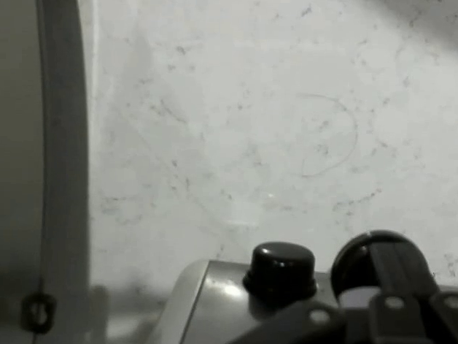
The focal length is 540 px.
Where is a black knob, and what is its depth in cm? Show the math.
Pixel: (284, 268)
Edges: (244, 278), (313, 274)
Span in pixels = √((313 − 244)² + (278 − 274)²) = 69 px
True span ≈ 2.7 cm
Distance = focal length × true span ÷ span in pixels = 540 × 2.7 ÷ 69 = 21.1 cm
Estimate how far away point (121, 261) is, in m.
0.26
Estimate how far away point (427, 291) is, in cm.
13.7
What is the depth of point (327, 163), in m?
0.25
